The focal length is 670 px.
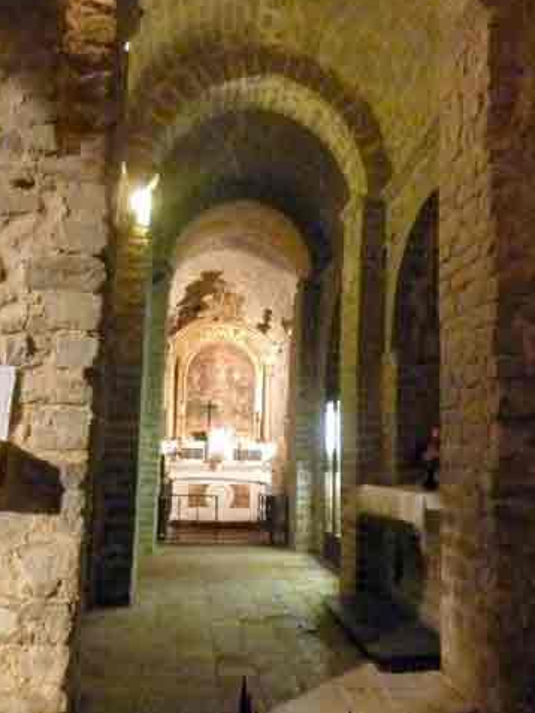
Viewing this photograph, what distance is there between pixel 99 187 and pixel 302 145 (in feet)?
20.8

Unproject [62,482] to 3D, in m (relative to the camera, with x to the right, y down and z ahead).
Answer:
(-0.85, 0.52, 2.83)

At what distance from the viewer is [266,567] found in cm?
877

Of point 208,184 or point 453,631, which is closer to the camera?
point 453,631

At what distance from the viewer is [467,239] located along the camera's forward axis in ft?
14.2

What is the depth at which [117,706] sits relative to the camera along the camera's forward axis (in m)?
3.83

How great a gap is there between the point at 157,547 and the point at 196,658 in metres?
5.95

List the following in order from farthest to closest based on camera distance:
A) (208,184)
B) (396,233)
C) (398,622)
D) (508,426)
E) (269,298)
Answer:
(269,298) > (208,184) > (396,233) > (398,622) > (508,426)

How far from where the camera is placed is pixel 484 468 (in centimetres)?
390

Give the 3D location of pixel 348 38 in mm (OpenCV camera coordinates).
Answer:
(750, -2922, 6196)

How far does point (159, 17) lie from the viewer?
19.4 feet

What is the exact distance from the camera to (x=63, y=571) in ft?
9.10

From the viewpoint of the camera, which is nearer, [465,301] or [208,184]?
[465,301]

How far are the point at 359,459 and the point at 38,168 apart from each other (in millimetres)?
4564

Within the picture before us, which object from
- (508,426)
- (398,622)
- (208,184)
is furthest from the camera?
(208,184)

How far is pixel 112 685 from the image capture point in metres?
4.17

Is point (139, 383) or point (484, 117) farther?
point (139, 383)

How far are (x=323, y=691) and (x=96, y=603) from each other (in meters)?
3.00

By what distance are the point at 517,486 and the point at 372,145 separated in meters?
4.17

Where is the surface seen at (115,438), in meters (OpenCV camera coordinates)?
(-1.56, 0.85, 7.00)

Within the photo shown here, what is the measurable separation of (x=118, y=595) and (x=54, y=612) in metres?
3.86

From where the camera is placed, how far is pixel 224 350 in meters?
20.2

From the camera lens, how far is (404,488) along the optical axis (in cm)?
583
